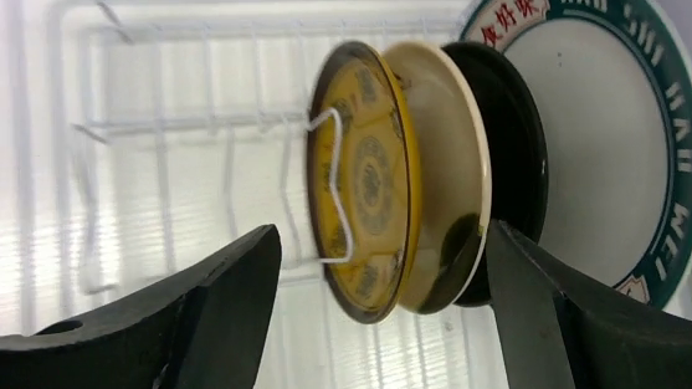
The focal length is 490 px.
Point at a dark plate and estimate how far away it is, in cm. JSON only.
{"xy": [512, 122], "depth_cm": 23.4}
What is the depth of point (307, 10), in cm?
35.6
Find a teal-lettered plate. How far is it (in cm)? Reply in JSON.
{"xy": [600, 57], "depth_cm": 23.0}
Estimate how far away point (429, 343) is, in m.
0.346
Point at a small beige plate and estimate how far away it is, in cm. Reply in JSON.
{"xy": [442, 107], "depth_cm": 24.3}
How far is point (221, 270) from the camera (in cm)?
10.4
